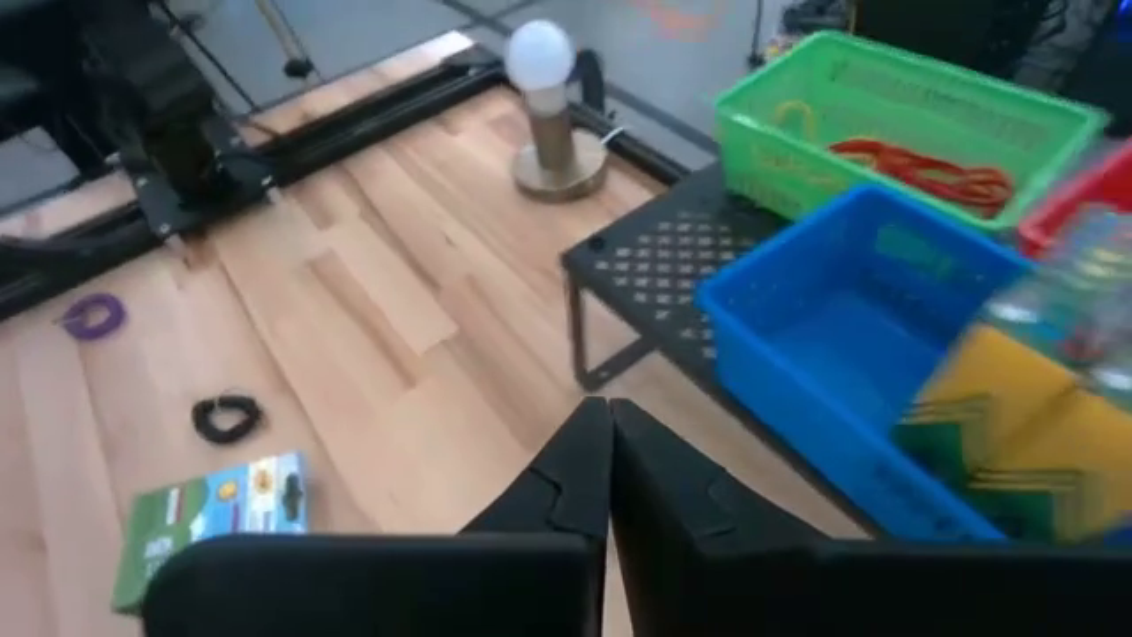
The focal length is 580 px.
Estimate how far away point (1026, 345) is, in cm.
14.7
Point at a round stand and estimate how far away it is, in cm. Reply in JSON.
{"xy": [549, 186], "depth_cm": 56.4}
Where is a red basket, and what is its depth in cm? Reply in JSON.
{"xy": [1102, 186], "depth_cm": 24.8}
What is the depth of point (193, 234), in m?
0.596
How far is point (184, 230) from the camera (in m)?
0.579
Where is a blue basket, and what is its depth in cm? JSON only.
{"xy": [842, 308], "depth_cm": 28.0}
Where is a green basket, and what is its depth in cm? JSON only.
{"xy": [846, 87], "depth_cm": 35.0}
